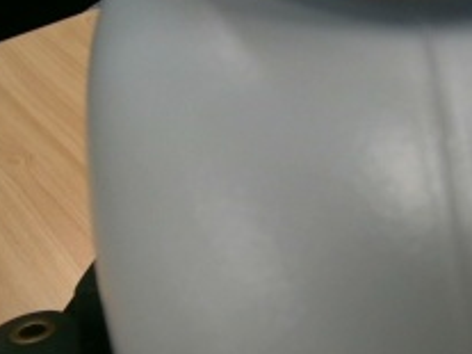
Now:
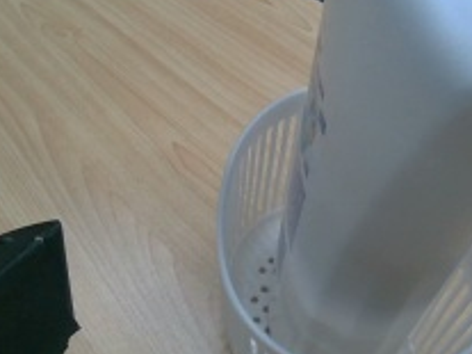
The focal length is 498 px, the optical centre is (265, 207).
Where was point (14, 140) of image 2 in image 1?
out of view
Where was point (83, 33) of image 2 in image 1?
[35, 159]
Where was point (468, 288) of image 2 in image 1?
out of view
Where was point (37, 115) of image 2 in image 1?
out of view
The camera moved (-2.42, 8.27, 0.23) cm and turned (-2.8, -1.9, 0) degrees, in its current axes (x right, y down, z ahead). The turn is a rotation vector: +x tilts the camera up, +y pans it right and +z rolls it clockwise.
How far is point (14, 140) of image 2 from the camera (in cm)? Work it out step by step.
In image 1: out of view, so can't triangulate
Depth ≈ 32.4 cm
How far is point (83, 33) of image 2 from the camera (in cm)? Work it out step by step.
In image 1: (35, 159)
Lens distortion: small
Without the rotation = (35, 159) rotated by (2.8, 1.9, 0) degrees = (53, 135)
Shift in y = 135 - 33 = 102 px
Pixels from centre = 135 - 207 = -72 px
Depth = (focal length * move down - pixels from centre * move ahead) / shift = (498 * 8.27 - (-72) * 0.23) / 102 = (4118.46 - (-16.56)) / 102 = 4135.02 / 102 = 40.5 cm
